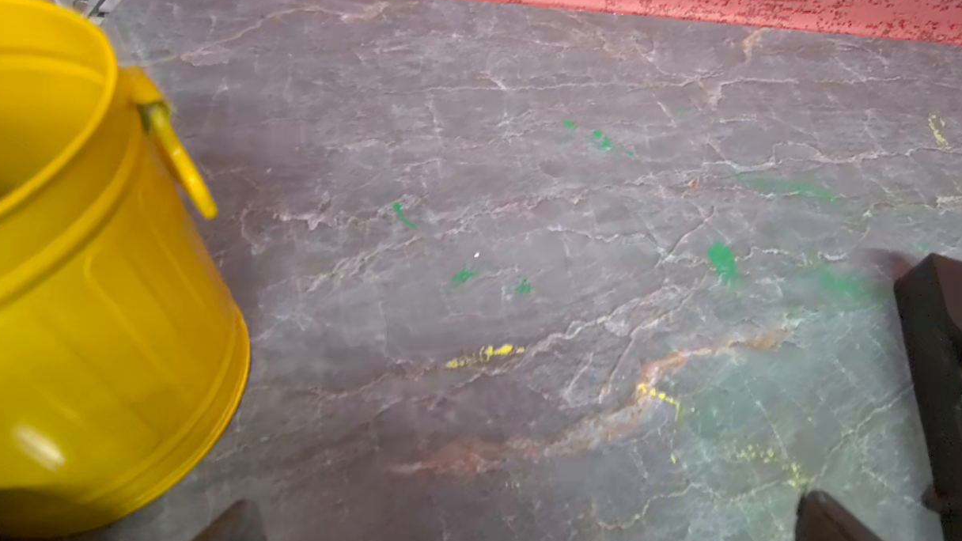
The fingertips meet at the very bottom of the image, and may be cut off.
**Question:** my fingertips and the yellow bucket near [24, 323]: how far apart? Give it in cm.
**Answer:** 11.2 cm

